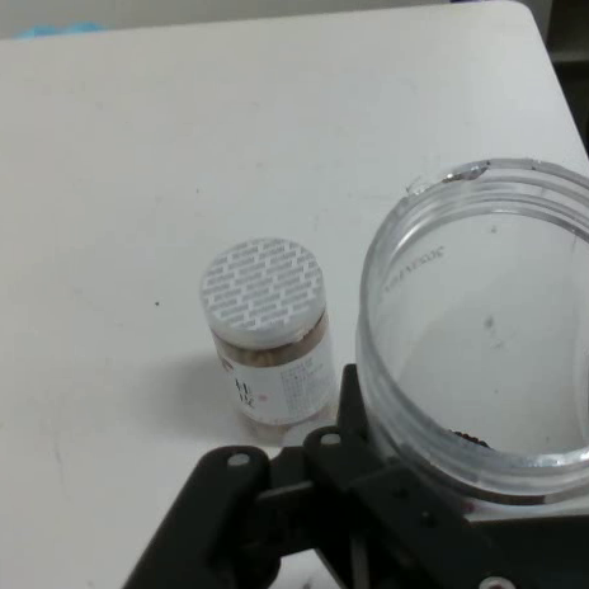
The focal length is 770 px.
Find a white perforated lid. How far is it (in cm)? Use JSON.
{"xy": [262, 286], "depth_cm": 39.2}
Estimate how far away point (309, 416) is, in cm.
44.5
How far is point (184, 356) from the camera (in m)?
0.51
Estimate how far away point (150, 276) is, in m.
0.56
